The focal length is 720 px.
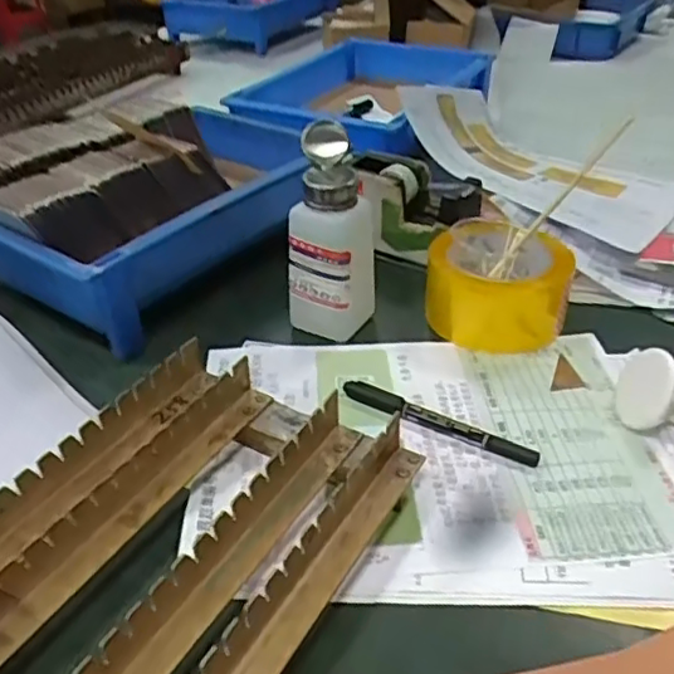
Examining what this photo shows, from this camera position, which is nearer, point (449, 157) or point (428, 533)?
point (428, 533)

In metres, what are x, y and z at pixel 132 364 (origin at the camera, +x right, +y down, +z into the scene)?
(-0.149, 0.020, 0.526)

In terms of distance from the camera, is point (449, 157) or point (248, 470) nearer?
point (248, 470)

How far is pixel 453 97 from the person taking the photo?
73.6 cm

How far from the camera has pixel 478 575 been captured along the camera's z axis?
1.244ft

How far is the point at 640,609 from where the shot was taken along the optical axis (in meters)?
0.36

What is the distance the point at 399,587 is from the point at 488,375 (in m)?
0.19

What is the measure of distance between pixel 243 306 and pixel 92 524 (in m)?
0.23

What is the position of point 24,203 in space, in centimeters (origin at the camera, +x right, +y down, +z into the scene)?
(-21.8, -9.3, 50.2)

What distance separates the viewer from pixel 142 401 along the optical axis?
1.472 feet

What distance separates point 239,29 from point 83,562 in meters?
0.99

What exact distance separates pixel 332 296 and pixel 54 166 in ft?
0.78

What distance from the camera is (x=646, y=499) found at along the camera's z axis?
0.42 meters

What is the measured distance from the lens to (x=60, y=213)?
50.8 centimetres

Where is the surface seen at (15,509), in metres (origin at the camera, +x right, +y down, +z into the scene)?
(-0.170, 0.091, 0.381)

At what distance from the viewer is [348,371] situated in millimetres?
521

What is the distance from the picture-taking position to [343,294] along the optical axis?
52.6 cm

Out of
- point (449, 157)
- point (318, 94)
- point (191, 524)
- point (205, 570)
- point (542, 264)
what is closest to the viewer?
point (205, 570)

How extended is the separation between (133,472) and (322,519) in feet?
0.36

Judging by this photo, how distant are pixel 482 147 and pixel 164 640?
590mm

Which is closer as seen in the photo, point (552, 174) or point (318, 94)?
point (552, 174)

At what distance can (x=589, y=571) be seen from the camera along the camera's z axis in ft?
1.25

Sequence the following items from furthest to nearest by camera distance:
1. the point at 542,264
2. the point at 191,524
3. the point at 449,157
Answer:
the point at 449,157
the point at 542,264
the point at 191,524
